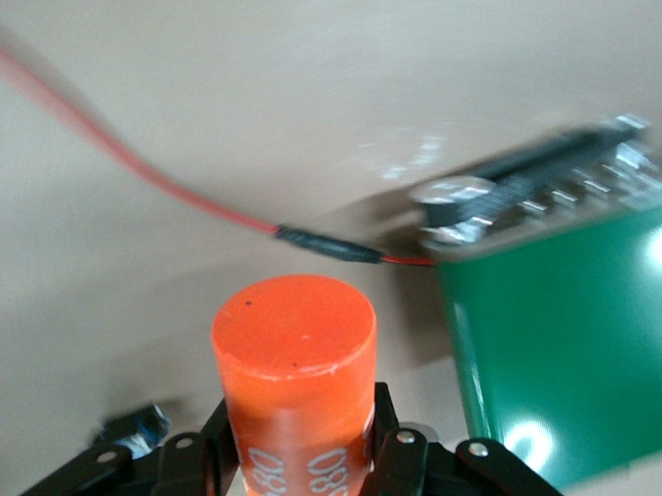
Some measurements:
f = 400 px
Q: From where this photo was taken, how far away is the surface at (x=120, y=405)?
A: 23.6 centimeters
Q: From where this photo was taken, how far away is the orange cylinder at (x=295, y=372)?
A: 10.3 centimeters
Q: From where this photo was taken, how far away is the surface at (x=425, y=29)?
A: 19.5 centimeters
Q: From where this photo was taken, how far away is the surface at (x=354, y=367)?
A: 10.8 centimeters
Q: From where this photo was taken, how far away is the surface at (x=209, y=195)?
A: 20.5 centimeters
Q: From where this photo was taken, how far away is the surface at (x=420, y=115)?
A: 20.8 centimeters
